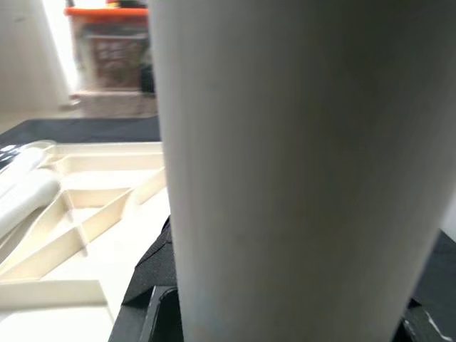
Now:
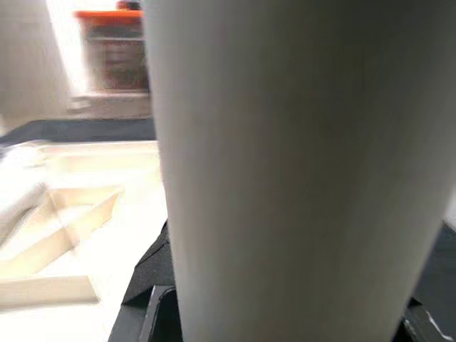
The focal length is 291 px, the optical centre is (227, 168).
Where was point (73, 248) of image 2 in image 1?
[83, 248]
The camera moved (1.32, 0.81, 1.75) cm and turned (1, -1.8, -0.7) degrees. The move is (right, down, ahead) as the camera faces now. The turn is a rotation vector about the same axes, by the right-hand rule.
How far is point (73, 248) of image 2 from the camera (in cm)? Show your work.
In image 1: (83, 248)
Lens distortion: small
Without the rotation = (83, 248) rotated by (-1, 1.8, 0.7) degrees = (93, 251)
Shift in x = 93 - 73 = 20 px
Pixels from centre = 93 - 227 = -134 px
Depth = (focal length * move right - pixels from centre * move ahead) / shift = (291 * 1.32 - (-134) * 1.75) / 20 = (384.12 - (-234.5)) / 20 = 618.62 / 20 = 30.9 cm
